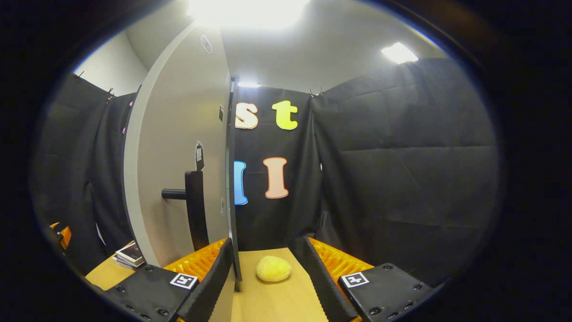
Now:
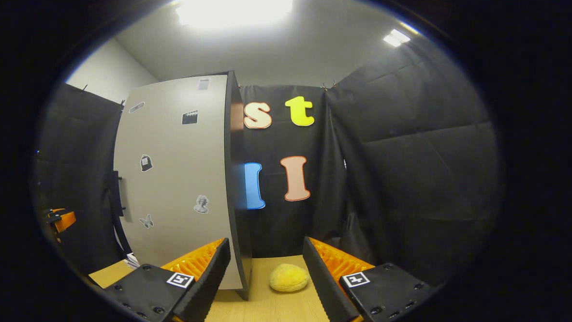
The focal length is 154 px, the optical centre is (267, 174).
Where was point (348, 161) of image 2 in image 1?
[324, 166]
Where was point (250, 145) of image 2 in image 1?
[236, 144]
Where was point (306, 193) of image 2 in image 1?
[285, 192]
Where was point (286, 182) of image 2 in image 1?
[267, 181]
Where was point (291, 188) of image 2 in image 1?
[272, 187]
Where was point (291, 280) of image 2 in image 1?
[276, 271]
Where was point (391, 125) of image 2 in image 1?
[369, 138]
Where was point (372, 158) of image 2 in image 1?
[348, 165]
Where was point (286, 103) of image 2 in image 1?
[273, 106]
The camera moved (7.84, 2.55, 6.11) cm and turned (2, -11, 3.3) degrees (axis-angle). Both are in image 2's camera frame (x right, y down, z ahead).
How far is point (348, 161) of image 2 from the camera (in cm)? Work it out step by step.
Same point in image 1: (324, 166)
Lens distortion: too large to triangulate
Estimated depth ~ 82.2 cm
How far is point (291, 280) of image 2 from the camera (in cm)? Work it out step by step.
Same point in image 1: (276, 271)
Lens distortion: too large to triangulate
Estimated depth ~ 43.0 cm
